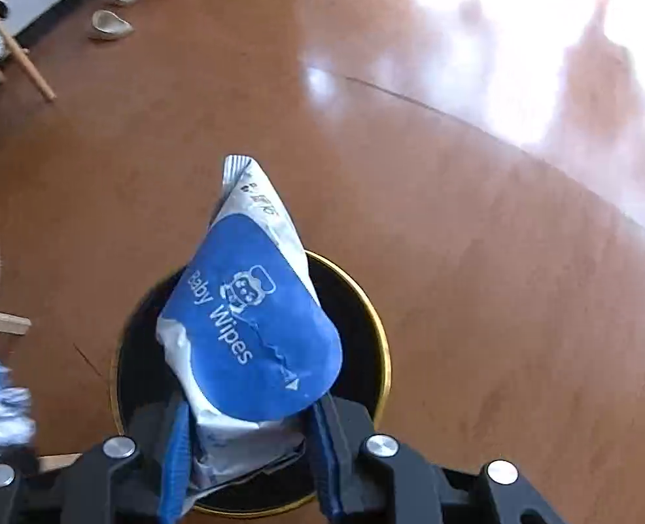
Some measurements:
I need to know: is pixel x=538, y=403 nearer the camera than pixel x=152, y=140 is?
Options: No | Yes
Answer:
Yes
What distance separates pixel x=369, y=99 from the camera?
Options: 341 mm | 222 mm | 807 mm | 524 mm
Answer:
807 mm
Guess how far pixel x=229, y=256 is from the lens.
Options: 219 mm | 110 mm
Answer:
110 mm
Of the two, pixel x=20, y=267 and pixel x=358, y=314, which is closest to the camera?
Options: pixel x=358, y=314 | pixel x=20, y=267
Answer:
pixel x=358, y=314
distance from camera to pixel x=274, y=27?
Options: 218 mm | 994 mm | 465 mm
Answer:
994 mm
